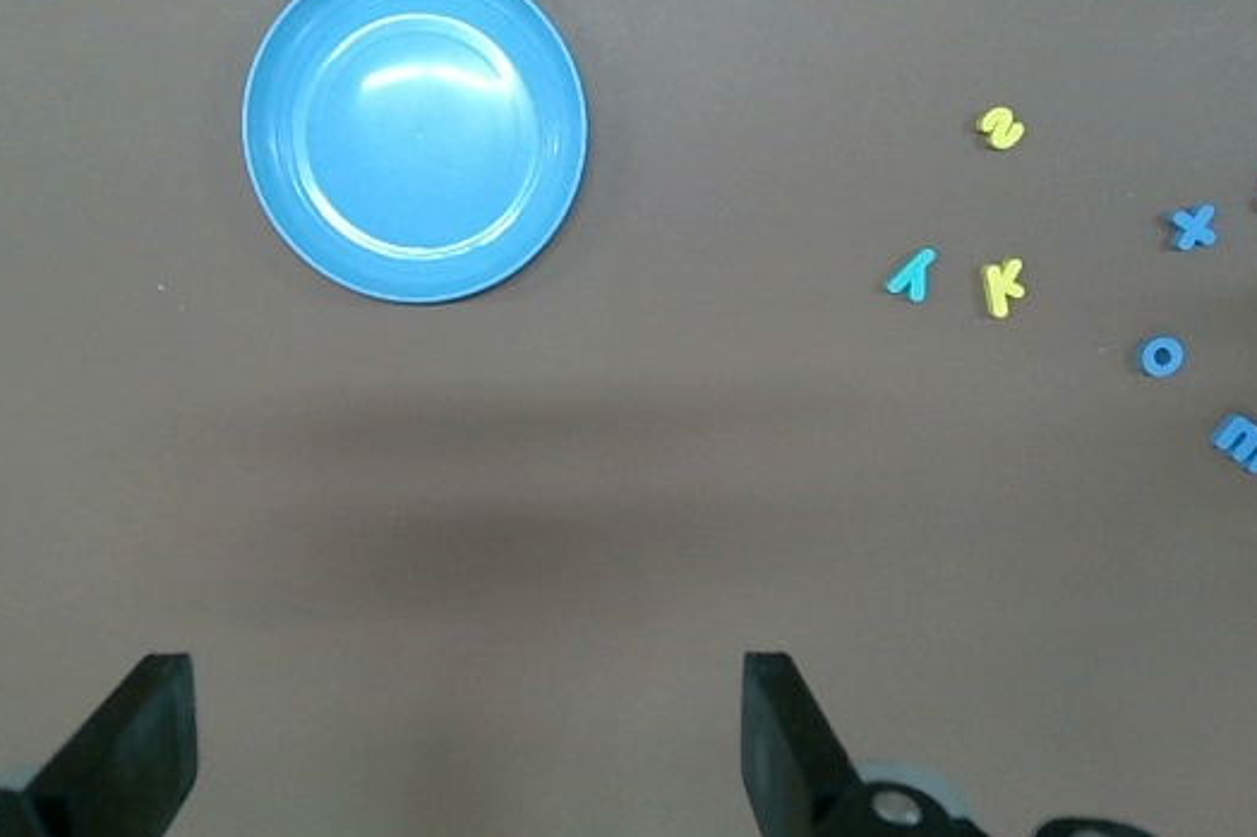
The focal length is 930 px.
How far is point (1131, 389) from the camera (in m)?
0.578
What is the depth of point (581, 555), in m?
0.593
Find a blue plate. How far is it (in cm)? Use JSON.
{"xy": [413, 89], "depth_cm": 54.5}
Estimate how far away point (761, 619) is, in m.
0.600
